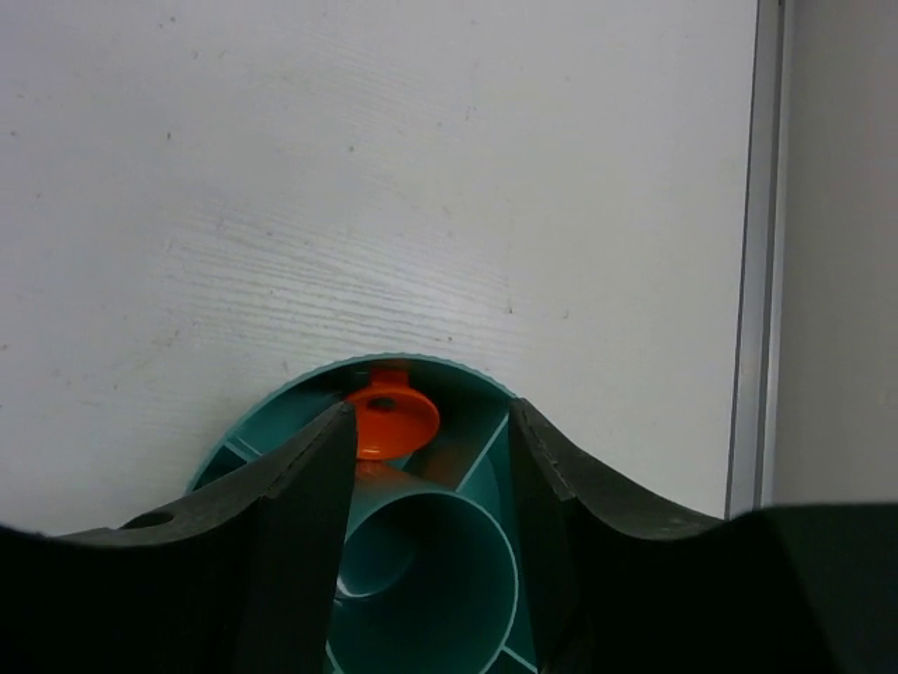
Vertical direction in the photo, the orange disc to the round teal divided bowl at pixel (428, 597): down.
The correct sideways move for the gripper to line up with the orange disc is to the left.
